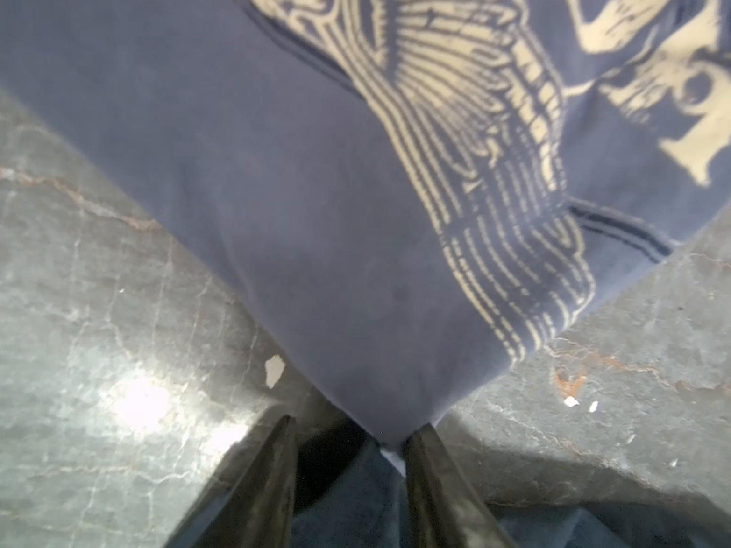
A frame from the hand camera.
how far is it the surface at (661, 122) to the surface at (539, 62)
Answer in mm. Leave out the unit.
49
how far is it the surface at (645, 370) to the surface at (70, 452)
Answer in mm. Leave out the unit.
232
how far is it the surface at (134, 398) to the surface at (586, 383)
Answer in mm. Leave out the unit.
179
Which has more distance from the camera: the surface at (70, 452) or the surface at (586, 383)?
surface at (586, 383)
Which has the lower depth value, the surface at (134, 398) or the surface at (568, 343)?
surface at (134, 398)
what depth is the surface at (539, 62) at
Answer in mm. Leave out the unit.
99
